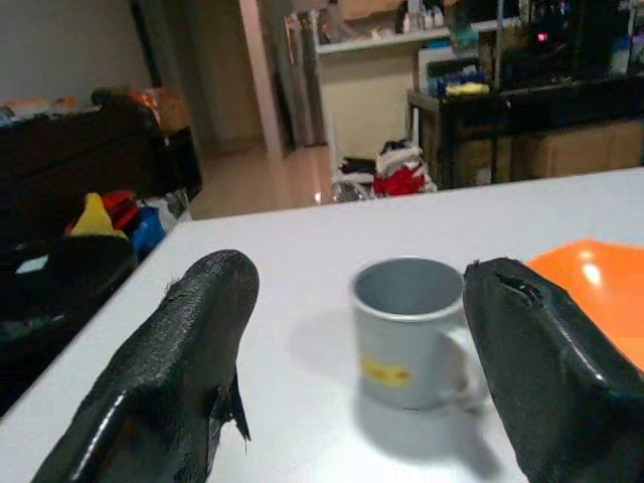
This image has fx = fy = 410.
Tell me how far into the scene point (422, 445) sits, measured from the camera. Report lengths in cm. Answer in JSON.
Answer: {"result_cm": 25.0}
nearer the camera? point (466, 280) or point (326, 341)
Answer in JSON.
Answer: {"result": "point (466, 280)"}
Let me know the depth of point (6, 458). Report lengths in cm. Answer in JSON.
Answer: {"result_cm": 28.2}
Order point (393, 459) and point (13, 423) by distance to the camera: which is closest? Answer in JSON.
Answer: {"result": "point (393, 459)"}
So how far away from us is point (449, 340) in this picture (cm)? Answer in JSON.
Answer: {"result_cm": 24.2}
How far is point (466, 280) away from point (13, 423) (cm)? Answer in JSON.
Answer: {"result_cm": 36.9}
